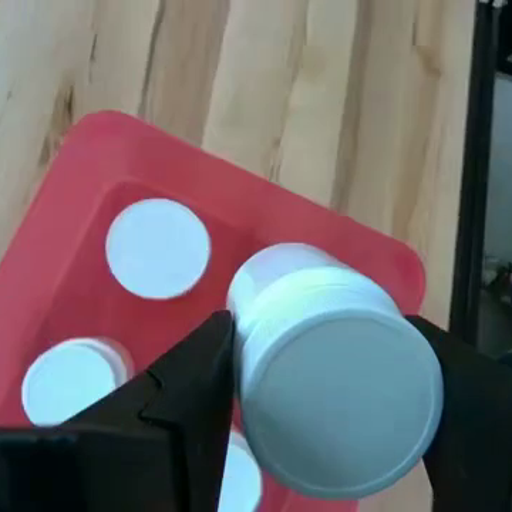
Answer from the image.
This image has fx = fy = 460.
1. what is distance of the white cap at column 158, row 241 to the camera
about 8.1 inches
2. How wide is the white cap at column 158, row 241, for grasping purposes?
about 1.8 inches
